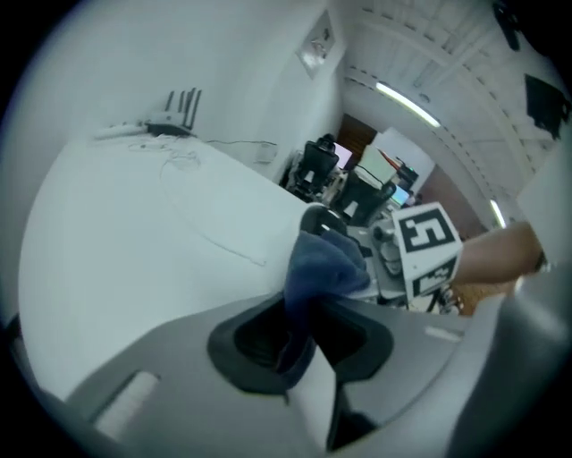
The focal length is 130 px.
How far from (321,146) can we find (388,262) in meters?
1.844

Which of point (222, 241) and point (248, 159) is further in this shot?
point (248, 159)

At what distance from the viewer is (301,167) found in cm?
185.1

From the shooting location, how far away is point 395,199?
1.773 metres

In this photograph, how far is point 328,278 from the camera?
8.8cm

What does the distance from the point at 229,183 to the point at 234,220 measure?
14.3cm

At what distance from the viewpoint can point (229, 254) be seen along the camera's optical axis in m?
0.173

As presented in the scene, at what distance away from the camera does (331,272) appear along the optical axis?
0.087 m

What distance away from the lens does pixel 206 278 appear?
0.438 ft

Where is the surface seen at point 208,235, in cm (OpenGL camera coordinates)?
(-12.1, -1.2, -17.8)

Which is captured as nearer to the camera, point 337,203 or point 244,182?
point 244,182

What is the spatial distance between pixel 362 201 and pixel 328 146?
918 millimetres

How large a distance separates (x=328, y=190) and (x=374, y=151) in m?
1.196

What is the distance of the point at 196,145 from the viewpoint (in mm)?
429

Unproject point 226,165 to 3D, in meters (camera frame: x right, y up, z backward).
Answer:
(-0.213, 0.204, -0.394)

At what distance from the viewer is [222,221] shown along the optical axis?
0.213m

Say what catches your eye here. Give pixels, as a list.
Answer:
- blue cloth [322,263]

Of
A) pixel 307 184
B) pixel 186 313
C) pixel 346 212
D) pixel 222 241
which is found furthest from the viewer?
pixel 307 184
